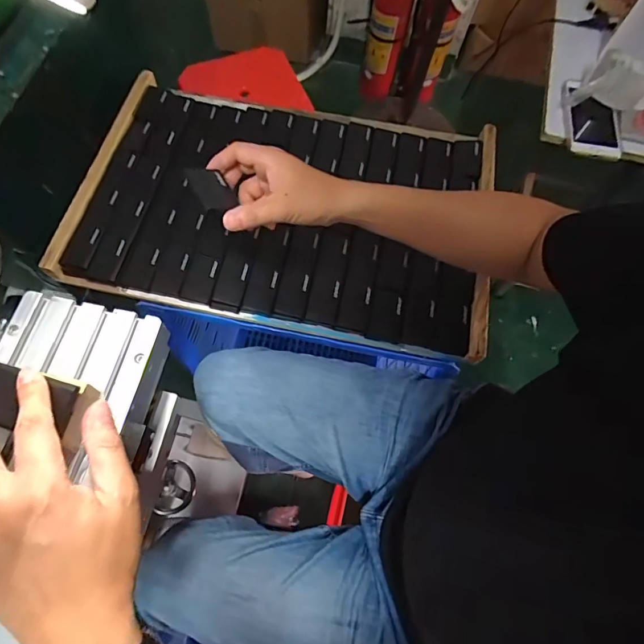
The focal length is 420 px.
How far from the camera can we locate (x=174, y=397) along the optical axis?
16.52 inches

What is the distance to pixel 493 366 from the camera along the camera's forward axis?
1337mm

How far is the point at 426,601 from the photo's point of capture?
434mm

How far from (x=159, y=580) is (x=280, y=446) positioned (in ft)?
0.680

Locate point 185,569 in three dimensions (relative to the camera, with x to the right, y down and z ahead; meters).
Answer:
(-0.162, 0.292, 0.477)

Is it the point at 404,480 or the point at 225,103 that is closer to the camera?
the point at 404,480

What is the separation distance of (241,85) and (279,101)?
3.93 inches

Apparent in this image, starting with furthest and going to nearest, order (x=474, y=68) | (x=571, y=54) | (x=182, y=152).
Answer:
1. (x=474, y=68)
2. (x=571, y=54)
3. (x=182, y=152)

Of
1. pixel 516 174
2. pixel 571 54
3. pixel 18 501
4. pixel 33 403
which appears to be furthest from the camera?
pixel 516 174

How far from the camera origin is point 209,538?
1.684 feet

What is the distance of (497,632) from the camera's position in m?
0.416

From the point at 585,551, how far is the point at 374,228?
1.300 feet

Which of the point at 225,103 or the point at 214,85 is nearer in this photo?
the point at 225,103

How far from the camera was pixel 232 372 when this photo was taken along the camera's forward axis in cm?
51.1

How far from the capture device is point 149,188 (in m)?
0.609

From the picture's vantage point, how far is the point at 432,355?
565mm

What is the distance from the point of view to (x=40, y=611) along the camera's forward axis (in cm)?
22.1

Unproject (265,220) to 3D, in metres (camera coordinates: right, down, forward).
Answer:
(-0.060, -0.104, 0.426)

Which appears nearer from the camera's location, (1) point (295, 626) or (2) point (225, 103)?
(1) point (295, 626)

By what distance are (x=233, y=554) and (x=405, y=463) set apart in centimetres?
24.0

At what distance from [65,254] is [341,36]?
153.8 cm

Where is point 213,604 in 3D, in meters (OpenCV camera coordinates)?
(-0.125, 0.324, 0.463)

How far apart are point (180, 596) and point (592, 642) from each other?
16.41 inches
